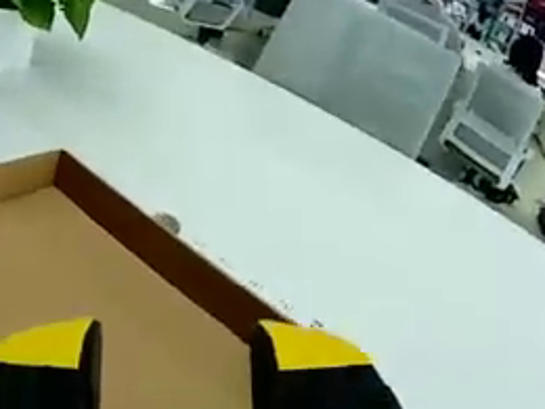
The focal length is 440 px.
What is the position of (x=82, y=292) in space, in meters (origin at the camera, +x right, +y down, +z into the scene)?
(-0.135, 0.069, 0.300)

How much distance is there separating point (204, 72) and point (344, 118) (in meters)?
0.350

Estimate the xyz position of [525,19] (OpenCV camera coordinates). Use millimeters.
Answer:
(1948, -1191, 2664)

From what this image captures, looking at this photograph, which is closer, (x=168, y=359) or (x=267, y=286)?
(x=168, y=359)

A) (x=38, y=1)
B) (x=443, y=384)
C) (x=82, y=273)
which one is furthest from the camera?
(x=38, y=1)

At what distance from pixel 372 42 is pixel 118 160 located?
2.269 ft

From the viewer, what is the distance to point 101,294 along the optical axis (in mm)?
307

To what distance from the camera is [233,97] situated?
89.5 cm

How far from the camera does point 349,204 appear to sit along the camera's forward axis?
718 mm

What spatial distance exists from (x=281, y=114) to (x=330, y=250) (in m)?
0.399

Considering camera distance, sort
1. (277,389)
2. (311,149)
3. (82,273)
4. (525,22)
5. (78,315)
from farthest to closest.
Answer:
(525,22), (311,149), (82,273), (78,315), (277,389)

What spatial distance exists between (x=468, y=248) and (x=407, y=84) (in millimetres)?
423

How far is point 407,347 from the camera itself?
50.8 cm

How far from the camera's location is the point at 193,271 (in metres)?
0.343

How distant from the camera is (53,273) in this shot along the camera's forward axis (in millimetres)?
300

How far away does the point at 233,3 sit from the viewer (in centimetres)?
289.7

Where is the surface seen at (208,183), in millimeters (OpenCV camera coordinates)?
(-91, -30, 625)

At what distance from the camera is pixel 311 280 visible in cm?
54.4

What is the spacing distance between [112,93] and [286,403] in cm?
74.3

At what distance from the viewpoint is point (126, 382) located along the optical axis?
25.9 cm

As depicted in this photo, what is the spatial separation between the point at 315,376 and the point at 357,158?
0.808m

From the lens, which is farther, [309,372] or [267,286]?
[267,286]

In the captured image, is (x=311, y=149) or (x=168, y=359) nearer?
(x=168, y=359)
